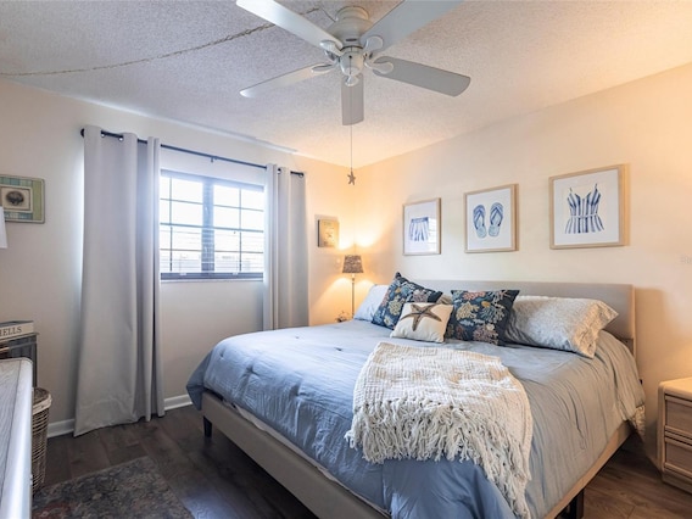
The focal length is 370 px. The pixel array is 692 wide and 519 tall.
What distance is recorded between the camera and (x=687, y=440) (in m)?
1.94

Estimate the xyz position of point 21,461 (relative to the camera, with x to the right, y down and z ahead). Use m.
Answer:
(-0.68, 0.42, 0.75)

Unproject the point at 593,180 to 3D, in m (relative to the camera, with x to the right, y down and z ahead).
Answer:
(1.73, -0.55, 2.64)

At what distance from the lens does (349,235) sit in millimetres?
4433

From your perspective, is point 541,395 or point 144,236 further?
point 144,236

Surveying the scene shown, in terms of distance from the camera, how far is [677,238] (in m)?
2.31

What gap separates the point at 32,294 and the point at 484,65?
10.9 feet

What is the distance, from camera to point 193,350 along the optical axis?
3212 millimetres

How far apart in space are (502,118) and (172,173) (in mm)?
2839

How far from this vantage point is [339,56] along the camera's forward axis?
68.4 inches

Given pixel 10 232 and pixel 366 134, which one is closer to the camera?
pixel 10 232

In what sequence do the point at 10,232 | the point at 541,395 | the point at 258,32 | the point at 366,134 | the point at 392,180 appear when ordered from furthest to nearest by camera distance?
the point at 392,180 > the point at 366,134 > the point at 10,232 > the point at 258,32 > the point at 541,395

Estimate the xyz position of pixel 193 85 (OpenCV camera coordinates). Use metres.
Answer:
(-1.05, -1.19, 2.48)

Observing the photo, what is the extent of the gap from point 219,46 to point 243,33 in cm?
20

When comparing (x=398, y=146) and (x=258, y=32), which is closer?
(x=258, y=32)

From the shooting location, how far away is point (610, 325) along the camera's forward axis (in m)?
2.46

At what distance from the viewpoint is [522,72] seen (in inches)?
93.0

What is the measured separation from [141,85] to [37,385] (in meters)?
2.16

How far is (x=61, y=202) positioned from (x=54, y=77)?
84cm

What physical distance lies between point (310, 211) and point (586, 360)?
2857 mm

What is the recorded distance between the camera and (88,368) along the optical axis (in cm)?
258

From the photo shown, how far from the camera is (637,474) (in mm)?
2158

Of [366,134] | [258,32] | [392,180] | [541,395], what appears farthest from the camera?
[392,180]
